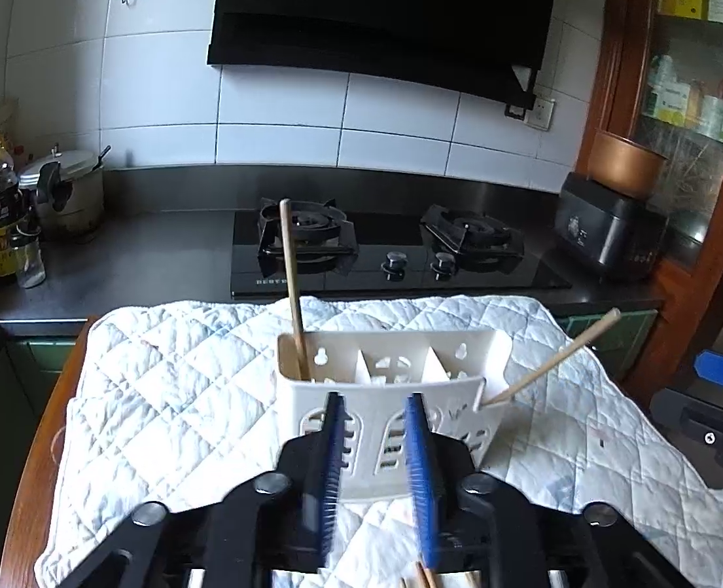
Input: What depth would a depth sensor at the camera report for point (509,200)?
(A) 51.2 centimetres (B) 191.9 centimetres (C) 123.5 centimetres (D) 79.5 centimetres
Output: C
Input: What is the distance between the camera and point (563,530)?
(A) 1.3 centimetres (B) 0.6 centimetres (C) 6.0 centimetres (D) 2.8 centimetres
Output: C
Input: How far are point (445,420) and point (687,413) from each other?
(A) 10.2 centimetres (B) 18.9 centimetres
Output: B
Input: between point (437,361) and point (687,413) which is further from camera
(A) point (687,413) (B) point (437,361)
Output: B
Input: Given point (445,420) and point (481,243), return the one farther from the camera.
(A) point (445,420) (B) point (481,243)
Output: B
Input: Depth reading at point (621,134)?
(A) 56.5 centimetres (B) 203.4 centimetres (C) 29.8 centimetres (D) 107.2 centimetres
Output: D
